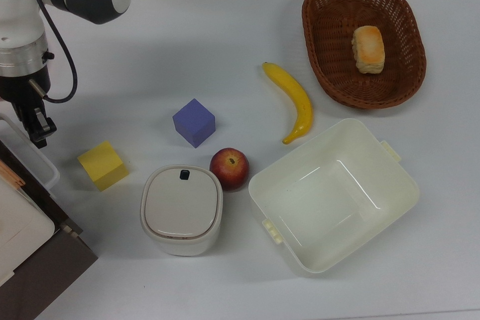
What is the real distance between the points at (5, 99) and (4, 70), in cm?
6.8
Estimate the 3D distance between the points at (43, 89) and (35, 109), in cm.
3.4
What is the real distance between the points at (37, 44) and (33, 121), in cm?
14.9
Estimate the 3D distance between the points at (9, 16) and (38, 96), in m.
0.143
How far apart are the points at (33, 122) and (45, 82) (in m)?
0.078
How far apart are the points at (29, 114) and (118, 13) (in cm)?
20.9
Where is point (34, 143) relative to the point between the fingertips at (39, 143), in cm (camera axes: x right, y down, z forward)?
0.0, 0.0, -1.7
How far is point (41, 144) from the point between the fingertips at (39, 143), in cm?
1.7
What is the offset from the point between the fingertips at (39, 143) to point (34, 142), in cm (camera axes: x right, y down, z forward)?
0.0, -0.2, -1.8
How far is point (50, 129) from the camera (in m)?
0.666
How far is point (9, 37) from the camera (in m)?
0.551
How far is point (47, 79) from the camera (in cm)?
64.6
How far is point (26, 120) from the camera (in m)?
0.681
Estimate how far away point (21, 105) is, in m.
0.678
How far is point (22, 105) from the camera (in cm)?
66.6
